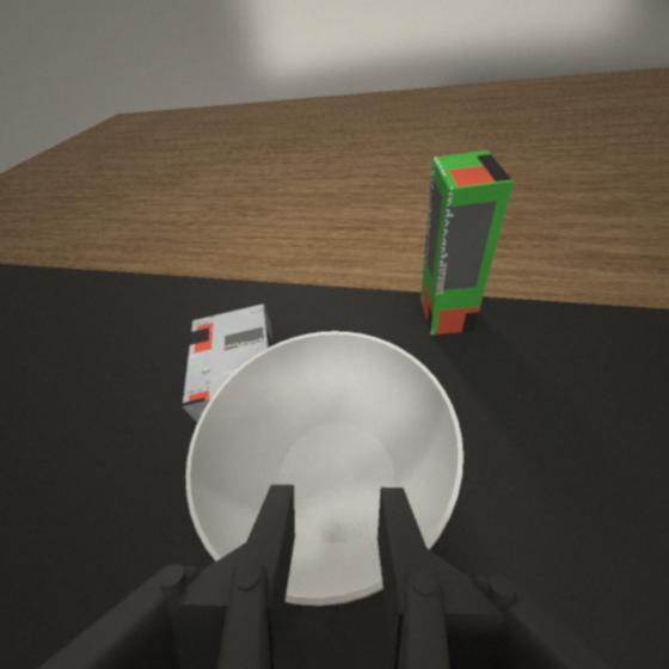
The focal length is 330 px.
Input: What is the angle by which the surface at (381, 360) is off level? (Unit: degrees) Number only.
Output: 81
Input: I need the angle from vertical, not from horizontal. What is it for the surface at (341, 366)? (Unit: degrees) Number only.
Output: 19
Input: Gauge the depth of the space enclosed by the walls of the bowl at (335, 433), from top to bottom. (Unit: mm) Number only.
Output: 64
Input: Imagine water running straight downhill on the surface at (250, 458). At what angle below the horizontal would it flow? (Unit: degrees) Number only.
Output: 56
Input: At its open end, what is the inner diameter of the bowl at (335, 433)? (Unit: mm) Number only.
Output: 133
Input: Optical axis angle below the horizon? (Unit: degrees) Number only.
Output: 48
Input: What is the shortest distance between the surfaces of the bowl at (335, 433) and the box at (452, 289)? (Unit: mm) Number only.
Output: 73
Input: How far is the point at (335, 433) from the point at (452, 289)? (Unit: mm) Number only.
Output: 136
